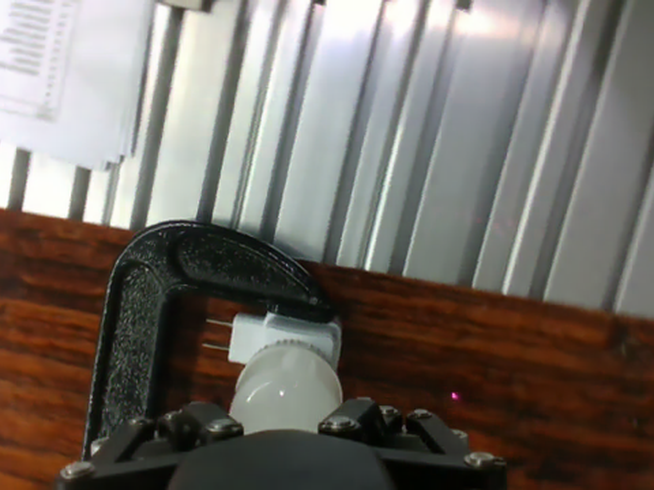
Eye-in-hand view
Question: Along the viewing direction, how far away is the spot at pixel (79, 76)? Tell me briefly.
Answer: Its depth is about 36.3 centimeters.

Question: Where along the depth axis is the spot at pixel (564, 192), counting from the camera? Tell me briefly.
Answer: It's roughly 35.3 centimeters from the lens.

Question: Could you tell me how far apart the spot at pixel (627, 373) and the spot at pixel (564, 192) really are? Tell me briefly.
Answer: roughly 10.9 centimeters

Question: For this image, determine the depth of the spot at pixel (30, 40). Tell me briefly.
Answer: Around 36.2 centimeters.

